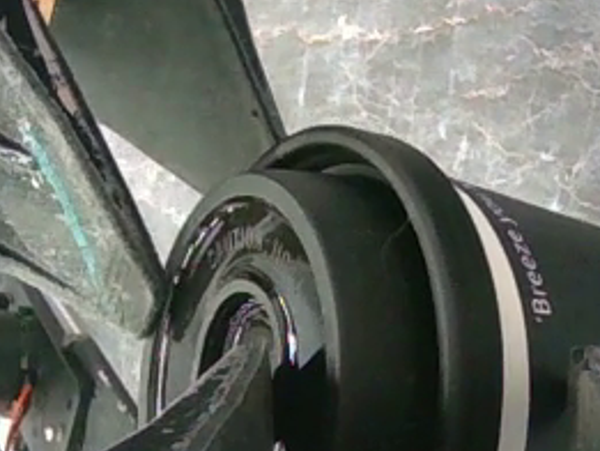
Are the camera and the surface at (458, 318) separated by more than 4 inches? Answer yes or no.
yes
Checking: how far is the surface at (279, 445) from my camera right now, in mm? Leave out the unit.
141
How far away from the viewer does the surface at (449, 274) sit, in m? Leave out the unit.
0.137
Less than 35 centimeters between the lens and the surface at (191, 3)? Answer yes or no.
yes
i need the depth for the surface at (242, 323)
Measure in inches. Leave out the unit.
6.4
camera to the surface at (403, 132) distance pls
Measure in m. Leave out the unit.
0.341
